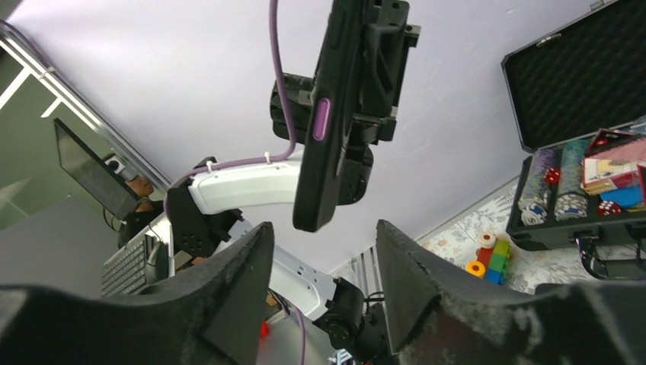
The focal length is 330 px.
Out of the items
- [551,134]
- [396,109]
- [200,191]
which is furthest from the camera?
[551,134]

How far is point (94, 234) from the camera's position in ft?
6.251

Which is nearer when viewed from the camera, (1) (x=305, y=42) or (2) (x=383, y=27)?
(2) (x=383, y=27)

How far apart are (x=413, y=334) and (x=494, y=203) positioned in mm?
679

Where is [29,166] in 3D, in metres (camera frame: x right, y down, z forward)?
(-2.307, -0.151, 2.532)

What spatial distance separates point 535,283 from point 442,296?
1.701ft

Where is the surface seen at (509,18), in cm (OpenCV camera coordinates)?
(36.6, -33.6, 65.2)

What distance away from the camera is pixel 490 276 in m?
0.503

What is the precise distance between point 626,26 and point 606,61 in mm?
54

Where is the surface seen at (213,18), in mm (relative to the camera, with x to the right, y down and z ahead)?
(-232, -346, 673)

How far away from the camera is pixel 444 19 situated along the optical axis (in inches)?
25.91

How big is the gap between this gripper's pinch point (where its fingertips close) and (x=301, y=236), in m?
0.727

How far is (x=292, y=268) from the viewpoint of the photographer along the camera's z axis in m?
0.511

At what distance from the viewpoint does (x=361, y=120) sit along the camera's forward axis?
0.263 metres

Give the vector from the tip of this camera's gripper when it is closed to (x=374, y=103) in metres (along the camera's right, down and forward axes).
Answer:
(0.035, -0.076, 0.082)

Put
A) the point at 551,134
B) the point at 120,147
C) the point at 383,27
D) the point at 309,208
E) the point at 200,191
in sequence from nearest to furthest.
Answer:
1. the point at 309,208
2. the point at 383,27
3. the point at 200,191
4. the point at 551,134
5. the point at 120,147

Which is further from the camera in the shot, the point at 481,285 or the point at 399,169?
the point at 399,169

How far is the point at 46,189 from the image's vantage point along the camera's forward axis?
8.540ft

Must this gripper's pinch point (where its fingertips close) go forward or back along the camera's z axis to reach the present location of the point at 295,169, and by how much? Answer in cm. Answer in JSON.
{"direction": "forward", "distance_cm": 24.3}

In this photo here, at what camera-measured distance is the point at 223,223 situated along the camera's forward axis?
489 millimetres

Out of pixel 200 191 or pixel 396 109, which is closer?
pixel 396 109

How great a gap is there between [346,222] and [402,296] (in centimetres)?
75.8

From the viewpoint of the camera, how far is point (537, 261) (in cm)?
50.5

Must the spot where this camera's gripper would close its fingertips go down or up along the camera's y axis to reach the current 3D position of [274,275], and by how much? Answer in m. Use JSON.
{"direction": "down", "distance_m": 0.119}

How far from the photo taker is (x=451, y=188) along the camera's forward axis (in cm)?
80.0

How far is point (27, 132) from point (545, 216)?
10.659 feet

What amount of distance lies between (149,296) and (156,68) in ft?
2.569
